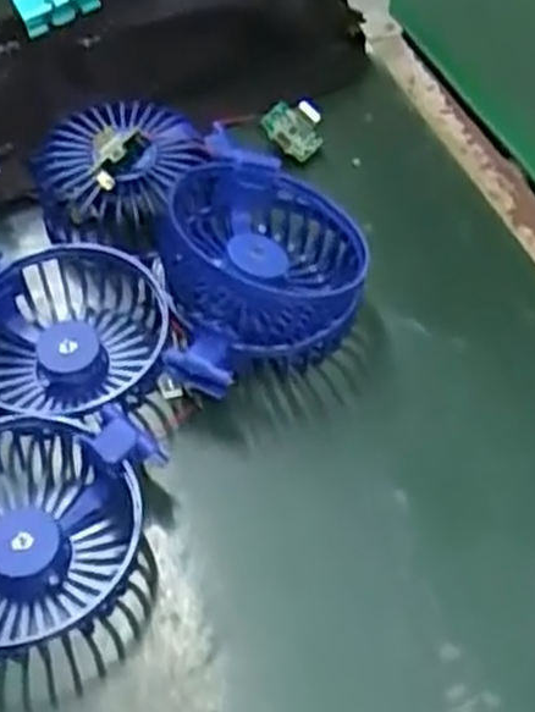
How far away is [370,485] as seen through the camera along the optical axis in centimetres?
39.2

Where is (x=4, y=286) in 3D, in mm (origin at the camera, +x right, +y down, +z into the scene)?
(-117, -31, 427)

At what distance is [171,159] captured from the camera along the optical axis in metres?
0.464

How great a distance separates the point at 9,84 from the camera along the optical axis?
19.26 inches

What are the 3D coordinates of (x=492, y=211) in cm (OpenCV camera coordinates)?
(11.2, -7.2, 47.7)

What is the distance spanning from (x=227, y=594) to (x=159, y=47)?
0.947 feet

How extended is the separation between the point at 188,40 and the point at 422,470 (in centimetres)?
26.7

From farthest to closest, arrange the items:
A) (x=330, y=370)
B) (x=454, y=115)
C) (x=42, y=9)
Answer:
1. (x=454, y=115)
2. (x=42, y=9)
3. (x=330, y=370)

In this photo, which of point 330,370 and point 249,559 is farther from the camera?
point 330,370

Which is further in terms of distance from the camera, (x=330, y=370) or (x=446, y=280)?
(x=446, y=280)

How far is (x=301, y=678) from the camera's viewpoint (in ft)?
1.157

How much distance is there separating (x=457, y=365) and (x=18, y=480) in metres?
0.196

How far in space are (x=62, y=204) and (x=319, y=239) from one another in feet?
0.437

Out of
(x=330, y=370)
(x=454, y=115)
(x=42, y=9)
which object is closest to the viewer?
(x=330, y=370)

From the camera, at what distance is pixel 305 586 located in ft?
1.213

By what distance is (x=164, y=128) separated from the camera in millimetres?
464

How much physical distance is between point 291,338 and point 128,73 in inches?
7.78

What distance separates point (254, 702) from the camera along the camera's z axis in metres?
0.351

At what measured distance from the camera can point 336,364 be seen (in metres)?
0.425

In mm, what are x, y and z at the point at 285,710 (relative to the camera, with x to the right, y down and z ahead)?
(6, 121, 347)

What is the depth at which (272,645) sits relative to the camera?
361mm

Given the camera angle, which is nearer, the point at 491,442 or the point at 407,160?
the point at 491,442

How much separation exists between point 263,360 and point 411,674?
132 millimetres
